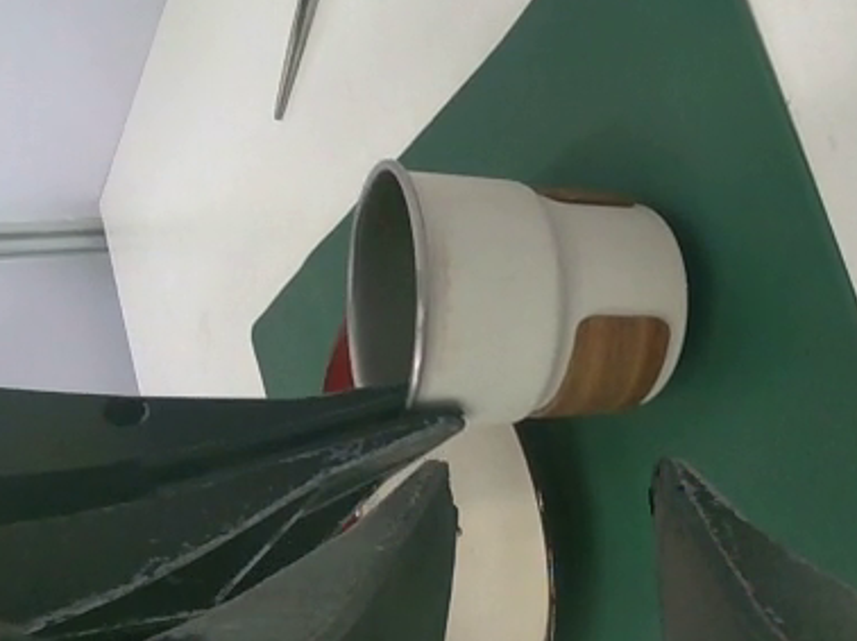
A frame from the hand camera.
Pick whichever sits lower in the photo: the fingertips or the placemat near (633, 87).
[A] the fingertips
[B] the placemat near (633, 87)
A
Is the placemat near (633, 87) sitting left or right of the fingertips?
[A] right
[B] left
A
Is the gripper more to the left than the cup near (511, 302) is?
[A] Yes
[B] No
B
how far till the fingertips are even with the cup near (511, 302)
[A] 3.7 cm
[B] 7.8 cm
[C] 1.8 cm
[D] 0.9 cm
B
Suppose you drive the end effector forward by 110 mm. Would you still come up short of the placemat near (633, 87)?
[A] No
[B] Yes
B
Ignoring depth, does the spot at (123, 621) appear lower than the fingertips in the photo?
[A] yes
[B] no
A
